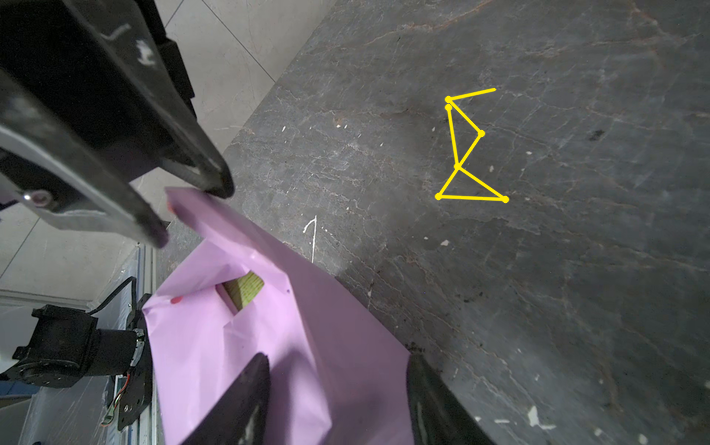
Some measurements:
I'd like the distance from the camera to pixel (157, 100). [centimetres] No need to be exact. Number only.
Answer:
8
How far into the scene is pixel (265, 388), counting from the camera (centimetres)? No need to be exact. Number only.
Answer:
8
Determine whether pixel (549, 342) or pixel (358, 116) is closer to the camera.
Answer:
pixel (549, 342)
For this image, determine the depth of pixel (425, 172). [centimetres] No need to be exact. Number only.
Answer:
24
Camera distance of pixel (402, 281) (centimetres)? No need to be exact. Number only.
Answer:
21
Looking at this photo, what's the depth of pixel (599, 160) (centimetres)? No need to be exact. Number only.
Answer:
17
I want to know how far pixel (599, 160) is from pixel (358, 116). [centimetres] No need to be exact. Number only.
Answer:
24
